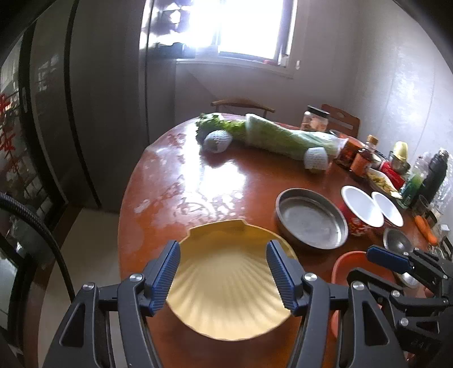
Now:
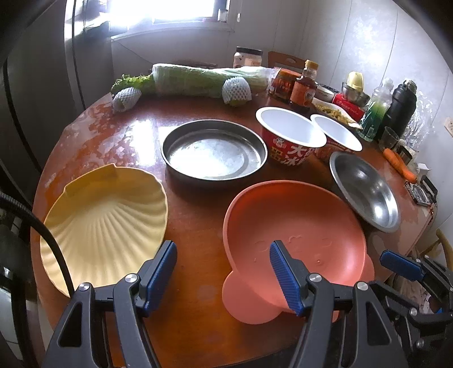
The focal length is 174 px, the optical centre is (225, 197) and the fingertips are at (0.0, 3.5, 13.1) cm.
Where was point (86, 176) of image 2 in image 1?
[212, 225]
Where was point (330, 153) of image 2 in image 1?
[384, 228]
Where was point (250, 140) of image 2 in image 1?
[333, 214]
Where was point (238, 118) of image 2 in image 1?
[314, 183]
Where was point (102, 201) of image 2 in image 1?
[226, 250]
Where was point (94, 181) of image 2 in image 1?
[219, 230]
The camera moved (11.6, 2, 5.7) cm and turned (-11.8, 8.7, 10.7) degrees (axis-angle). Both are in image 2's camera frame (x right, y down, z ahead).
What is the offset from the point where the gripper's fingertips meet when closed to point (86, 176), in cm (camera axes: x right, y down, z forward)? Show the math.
Match in image 1: (212, 225)
Lens distortion: too large to triangulate
Estimated depth ~ 15.2 cm
Right of the camera ~ -16.0 cm
Down from the camera ~ -2.4 cm
From the fingertips = (right, down, depth) - fingertips = (-16.0, -2.4, 15.2) - (0.0, 3.5, 13.1) = (-16.0, -5.9, 2.1) cm
Is that point where the fingertips would close? no
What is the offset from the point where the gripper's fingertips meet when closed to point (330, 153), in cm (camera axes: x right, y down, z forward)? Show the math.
Match in image 1: (384, 228)
Lens distortion: too large to triangulate
Estimated depth ~ 24.0 cm
Right of the camera ~ 17.3 cm
Down from the camera ~ -7.2 cm
From the fingertips = (right, down, depth) - fingertips = (17.3, -7.2, 24.0) - (0.0, 3.5, 13.1) = (17.3, -10.7, 10.9) cm
Is that point where the fingertips would close? no
